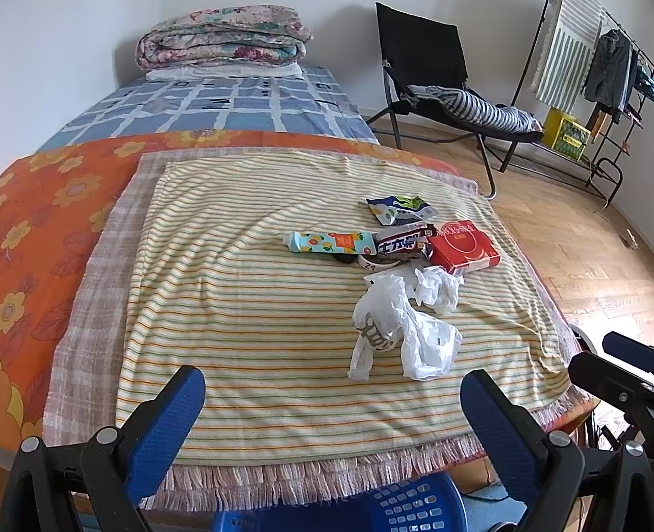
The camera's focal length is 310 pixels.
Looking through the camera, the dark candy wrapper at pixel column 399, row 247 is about 36.6 centimeters away.
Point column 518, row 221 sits 124.6 centimeters from the camera.
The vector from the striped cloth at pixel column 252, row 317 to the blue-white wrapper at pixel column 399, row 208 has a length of 26.6 centimeters.
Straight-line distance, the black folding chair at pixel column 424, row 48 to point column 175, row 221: 165.7 centimeters.
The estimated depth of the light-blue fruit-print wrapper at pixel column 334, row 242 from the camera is 36.7 centimeters.
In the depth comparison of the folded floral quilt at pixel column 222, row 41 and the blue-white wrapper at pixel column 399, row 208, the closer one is the blue-white wrapper.
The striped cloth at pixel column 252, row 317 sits 29.4 centimeters from the camera.
